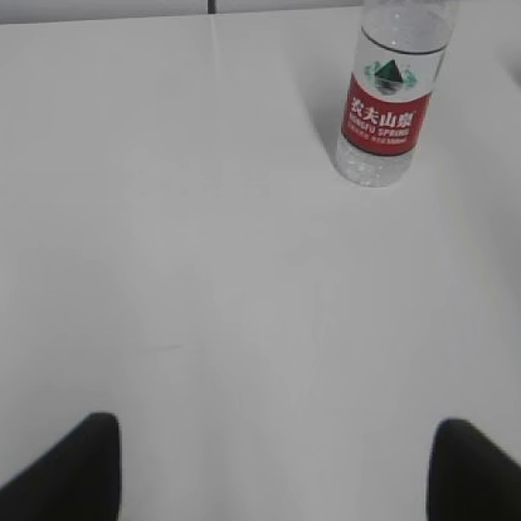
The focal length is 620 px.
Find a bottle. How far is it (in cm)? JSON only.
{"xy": [389, 95], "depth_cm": 41.0}
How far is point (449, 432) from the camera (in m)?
0.111
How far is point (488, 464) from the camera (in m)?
0.098
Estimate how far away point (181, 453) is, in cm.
32.8
